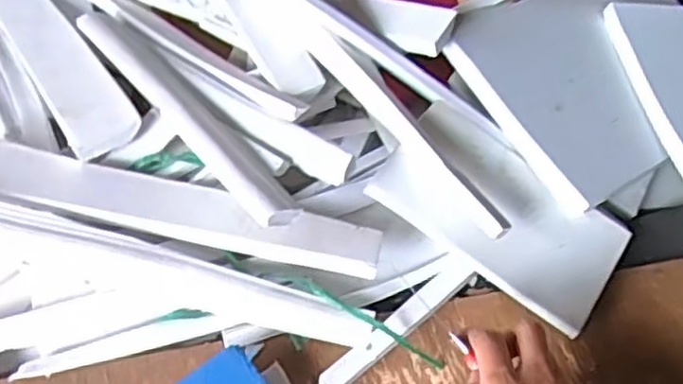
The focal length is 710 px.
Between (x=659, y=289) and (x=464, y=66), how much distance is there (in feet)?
0.668

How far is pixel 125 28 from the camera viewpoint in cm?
58.4

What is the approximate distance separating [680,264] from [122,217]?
0.374 meters

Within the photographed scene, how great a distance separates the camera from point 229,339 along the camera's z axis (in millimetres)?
460

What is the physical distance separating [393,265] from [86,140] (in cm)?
21.8

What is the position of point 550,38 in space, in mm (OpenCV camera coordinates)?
(161, -118, 550)

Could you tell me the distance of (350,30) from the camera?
1.667 feet

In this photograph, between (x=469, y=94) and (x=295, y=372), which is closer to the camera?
(x=295, y=372)

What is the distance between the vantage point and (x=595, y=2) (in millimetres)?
582

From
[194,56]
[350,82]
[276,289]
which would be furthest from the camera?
[194,56]

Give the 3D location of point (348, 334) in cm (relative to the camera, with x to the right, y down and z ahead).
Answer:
(0.5, 9.1, 45.7)

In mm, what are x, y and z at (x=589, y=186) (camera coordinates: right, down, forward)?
(177, -4, 508)

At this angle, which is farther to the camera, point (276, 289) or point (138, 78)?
point (138, 78)

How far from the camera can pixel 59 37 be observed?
1.864 ft

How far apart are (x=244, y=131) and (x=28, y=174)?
0.141m

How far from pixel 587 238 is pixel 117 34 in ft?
1.265

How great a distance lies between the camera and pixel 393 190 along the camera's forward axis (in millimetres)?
481

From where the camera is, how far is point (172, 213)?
46.8 centimetres

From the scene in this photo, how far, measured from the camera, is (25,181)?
0.457m

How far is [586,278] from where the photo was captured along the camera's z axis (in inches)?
18.49

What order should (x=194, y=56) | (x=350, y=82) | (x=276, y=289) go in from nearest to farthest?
1. (x=276, y=289)
2. (x=350, y=82)
3. (x=194, y=56)

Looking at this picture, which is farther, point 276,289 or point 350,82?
point 350,82

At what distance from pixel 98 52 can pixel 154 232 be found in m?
0.169
